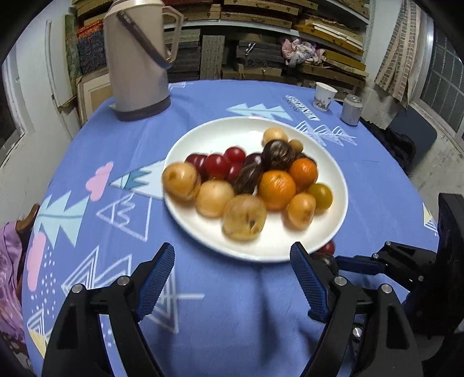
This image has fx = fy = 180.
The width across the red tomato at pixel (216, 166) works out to three centimetres.
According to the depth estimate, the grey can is forty centimetres from the camera.
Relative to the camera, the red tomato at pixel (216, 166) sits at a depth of twenty centimetres.
